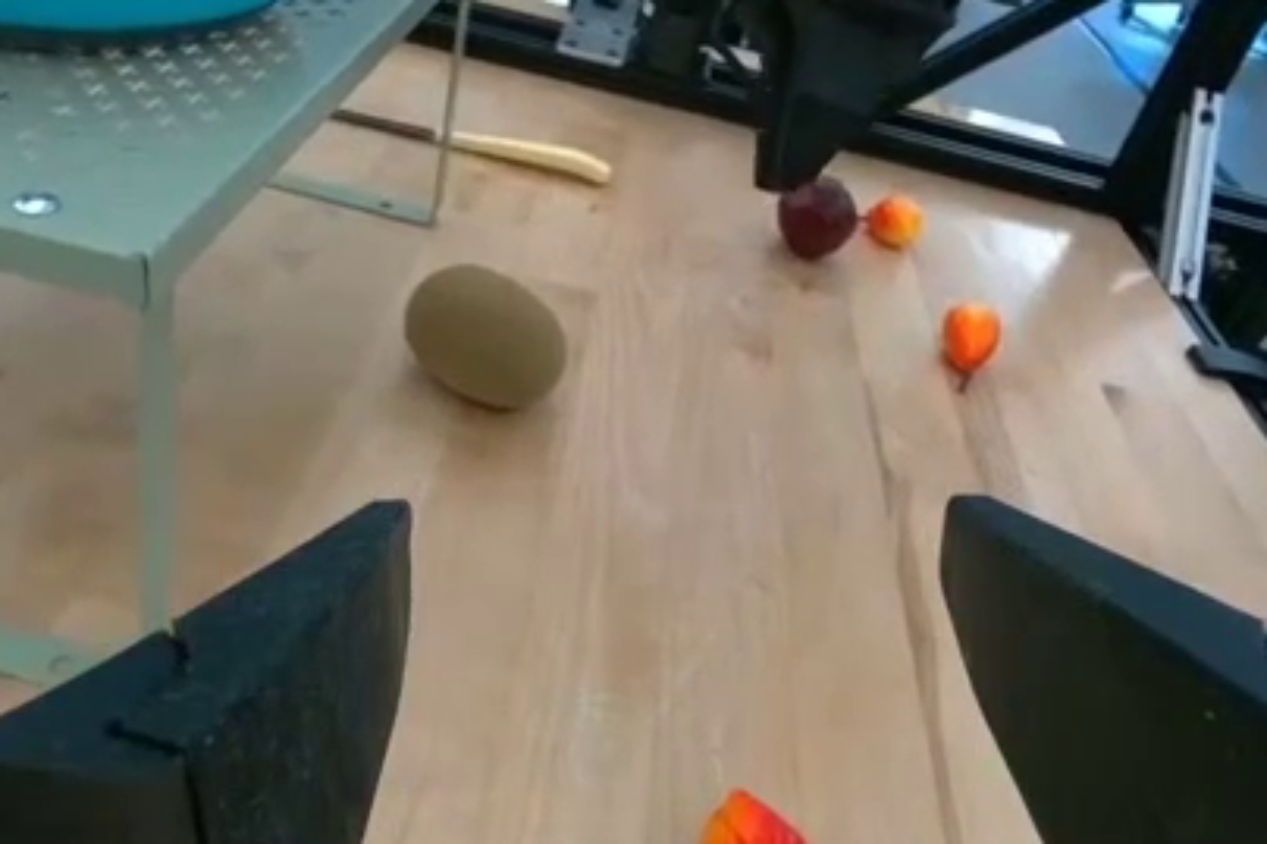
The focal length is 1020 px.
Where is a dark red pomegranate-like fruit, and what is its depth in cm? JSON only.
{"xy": [810, 224], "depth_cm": 59.6}
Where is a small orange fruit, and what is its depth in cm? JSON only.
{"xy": [895, 221], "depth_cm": 63.8}
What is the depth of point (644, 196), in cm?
63.0
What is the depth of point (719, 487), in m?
0.42
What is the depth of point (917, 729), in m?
0.34
